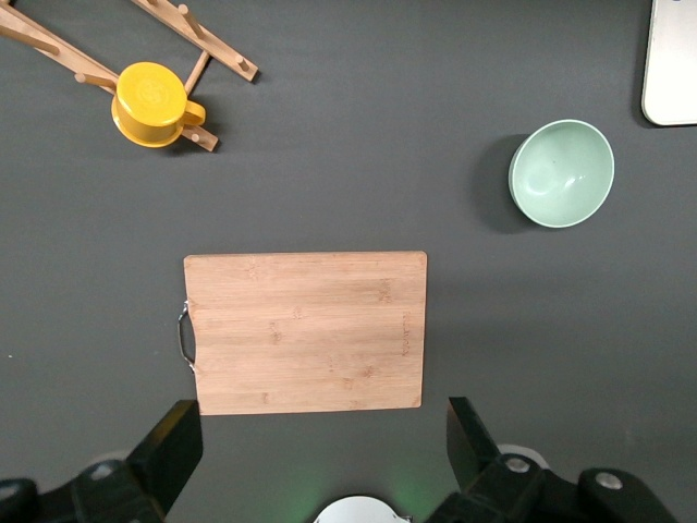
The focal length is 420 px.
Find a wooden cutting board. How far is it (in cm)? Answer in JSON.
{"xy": [310, 331], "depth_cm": 60.3}
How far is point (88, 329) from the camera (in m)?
0.593
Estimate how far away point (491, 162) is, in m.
0.578
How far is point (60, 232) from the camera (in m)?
0.561
